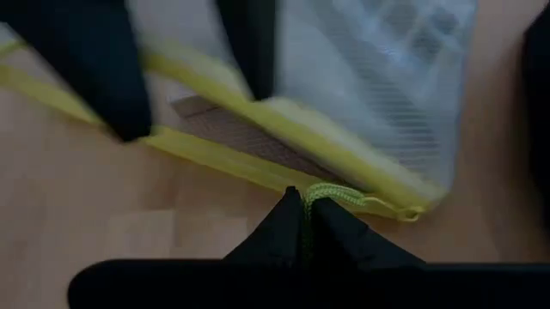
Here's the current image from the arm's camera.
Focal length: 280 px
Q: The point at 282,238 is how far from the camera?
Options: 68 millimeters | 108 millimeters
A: 68 millimeters
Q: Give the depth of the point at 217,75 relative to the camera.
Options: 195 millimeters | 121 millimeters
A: 121 millimeters
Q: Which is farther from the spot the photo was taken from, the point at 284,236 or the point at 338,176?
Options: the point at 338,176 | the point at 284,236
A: the point at 338,176
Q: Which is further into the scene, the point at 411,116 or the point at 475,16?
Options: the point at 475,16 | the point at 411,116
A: the point at 475,16
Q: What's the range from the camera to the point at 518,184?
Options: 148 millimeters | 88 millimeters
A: 148 millimeters
